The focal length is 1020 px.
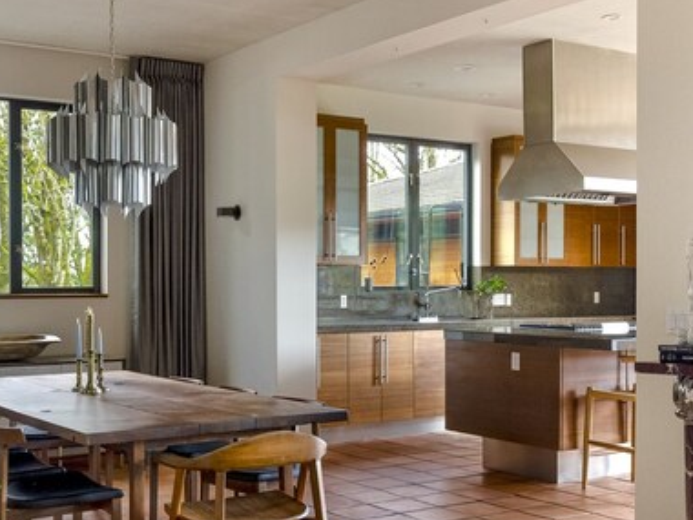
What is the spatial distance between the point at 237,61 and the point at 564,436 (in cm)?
335

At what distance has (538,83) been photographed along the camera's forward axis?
21.2 feet

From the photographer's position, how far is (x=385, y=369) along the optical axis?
24.7 ft

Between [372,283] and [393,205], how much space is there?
70 centimetres

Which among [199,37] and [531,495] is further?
[199,37]

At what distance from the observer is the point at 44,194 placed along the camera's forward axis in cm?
693

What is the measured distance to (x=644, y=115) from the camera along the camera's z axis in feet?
13.7

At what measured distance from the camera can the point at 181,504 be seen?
352 centimetres

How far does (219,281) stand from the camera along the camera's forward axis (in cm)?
730

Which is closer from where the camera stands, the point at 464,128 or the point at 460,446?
the point at 460,446

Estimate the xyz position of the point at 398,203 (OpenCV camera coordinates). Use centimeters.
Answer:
(43, -47, 855)

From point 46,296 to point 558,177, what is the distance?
3448mm

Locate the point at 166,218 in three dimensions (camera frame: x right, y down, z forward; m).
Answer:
(-1.26, -0.29, 7.17)

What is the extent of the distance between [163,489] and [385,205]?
11.6 ft

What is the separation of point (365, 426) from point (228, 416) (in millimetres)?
3933

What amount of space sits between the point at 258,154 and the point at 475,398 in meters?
2.18

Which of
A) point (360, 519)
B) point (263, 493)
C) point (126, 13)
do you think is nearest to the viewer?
point (263, 493)

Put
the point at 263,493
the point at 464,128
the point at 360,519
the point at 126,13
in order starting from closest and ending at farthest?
the point at 263,493, the point at 360,519, the point at 126,13, the point at 464,128

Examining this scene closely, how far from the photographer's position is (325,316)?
805 cm

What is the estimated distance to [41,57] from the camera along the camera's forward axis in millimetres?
6876

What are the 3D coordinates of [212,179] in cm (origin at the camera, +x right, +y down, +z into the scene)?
(-97, -58, 737)

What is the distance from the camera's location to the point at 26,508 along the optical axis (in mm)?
3606

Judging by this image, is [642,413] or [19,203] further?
[19,203]
